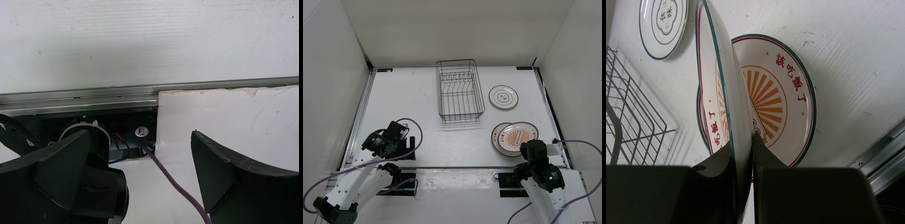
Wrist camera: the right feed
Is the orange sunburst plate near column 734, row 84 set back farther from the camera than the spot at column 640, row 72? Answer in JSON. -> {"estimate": false}
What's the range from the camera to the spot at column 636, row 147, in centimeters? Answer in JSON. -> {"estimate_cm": 48.6}
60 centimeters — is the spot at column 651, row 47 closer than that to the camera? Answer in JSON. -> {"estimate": true}
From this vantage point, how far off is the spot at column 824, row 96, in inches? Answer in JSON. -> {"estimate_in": 8.2}
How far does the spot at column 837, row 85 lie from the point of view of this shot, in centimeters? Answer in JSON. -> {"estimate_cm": 19.9}
